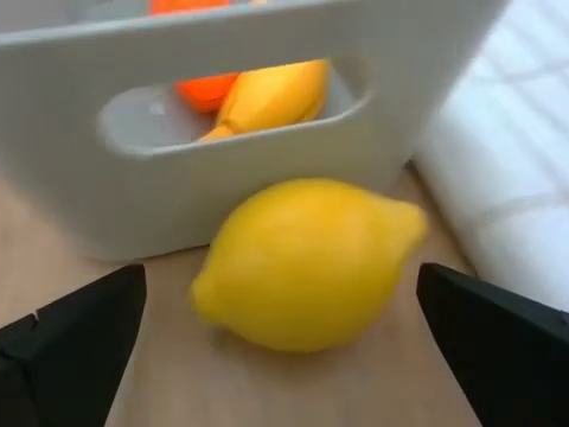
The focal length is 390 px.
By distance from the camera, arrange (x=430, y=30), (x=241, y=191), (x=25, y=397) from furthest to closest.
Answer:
(x=241, y=191) → (x=430, y=30) → (x=25, y=397)

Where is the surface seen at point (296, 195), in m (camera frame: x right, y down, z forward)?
(0.003, -0.004, 0.093)

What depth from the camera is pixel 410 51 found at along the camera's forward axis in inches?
3.17

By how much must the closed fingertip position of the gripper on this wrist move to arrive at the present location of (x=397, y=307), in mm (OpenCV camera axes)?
(33, 8, 8)

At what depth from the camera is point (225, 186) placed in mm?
99

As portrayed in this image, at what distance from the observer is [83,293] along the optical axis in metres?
0.080

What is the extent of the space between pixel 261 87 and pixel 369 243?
0.071 m

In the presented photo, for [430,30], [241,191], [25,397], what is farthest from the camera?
[241,191]

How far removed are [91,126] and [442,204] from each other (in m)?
0.110

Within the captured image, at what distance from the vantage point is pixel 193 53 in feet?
0.210

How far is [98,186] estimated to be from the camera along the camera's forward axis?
8.7cm

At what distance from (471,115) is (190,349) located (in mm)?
124

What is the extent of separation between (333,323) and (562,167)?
10.3 cm

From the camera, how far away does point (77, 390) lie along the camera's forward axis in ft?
0.228

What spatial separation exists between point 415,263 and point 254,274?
2.53 inches

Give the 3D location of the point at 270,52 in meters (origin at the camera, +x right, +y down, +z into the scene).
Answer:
(-0.003, -0.029, 0.069)

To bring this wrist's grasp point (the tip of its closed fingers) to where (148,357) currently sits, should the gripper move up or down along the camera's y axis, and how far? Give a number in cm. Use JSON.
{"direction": "down", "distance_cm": 2.1}

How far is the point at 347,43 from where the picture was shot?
7.3 centimetres

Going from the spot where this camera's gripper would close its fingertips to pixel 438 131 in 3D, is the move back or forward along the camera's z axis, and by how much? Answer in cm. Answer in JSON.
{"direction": "forward", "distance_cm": 3.1}

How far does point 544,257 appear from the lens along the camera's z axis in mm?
114

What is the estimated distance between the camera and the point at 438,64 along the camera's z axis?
0.287ft

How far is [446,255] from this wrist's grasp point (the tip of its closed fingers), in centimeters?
5.5

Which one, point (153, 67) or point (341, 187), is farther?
point (341, 187)

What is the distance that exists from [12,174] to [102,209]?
0.071 ft

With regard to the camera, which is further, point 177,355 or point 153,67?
point 177,355

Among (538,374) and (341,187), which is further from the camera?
(341,187)

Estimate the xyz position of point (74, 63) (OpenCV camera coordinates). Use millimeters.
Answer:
(-35, -25, 60)
